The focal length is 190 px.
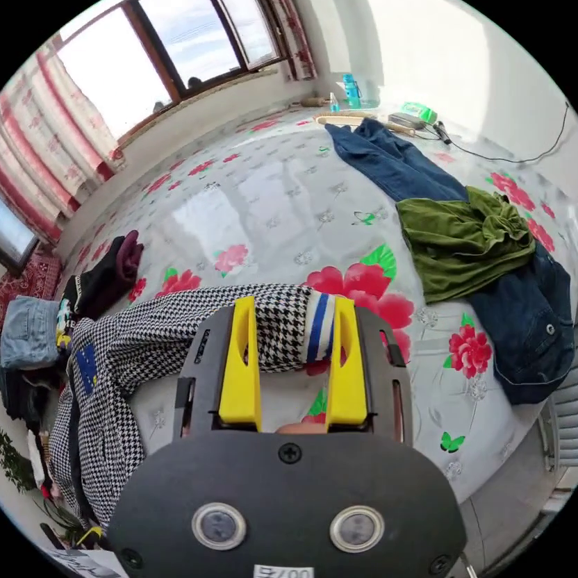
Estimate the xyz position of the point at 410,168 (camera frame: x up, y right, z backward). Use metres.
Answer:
(0.373, 0.372, -0.471)

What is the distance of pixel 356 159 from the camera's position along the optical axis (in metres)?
0.58

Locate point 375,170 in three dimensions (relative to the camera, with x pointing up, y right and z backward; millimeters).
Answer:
(374, 271, -522)

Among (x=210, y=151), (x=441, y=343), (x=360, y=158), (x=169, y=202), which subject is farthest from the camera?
(x=210, y=151)

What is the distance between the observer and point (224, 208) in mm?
632

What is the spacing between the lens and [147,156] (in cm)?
129.0

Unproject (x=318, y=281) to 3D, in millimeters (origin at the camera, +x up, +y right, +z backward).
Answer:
(15, 58, -380)

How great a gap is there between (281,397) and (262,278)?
245 mm

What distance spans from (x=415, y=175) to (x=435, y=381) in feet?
1.75

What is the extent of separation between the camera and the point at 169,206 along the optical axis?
0.82 meters

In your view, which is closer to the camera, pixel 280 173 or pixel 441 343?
pixel 441 343

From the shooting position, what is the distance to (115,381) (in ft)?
0.96

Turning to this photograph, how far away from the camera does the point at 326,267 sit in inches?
15.51

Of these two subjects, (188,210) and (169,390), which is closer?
(169,390)

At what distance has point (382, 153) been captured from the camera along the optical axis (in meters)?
0.56

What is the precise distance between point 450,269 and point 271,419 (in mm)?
412

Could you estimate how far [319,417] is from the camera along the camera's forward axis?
0.837ft

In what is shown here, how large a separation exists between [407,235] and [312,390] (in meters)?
0.36

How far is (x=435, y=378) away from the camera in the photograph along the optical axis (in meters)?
0.23

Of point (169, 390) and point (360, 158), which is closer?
point (169, 390)

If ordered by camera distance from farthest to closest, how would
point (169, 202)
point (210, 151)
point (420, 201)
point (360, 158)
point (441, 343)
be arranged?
point (210, 151) > point (169, 202) > point (360, 158) > point (420, 201) > point (441, 343)

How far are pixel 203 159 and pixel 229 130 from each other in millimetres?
607

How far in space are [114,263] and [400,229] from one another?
0.86 m
